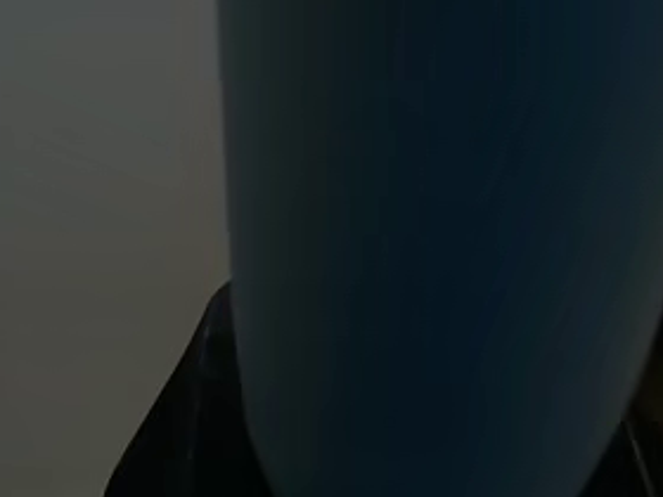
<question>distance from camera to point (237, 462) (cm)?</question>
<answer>7.1 centimetres</answer>
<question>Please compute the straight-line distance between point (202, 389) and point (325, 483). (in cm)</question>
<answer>1.6 centimetres</answer>
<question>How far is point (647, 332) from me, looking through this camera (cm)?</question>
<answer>6.2 centimetres</answer>
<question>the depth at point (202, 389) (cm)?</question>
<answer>7.6 centimetres</answer>
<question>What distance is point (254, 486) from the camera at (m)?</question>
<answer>0.070 metres</answer>
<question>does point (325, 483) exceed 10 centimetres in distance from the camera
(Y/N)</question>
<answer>N</answer>
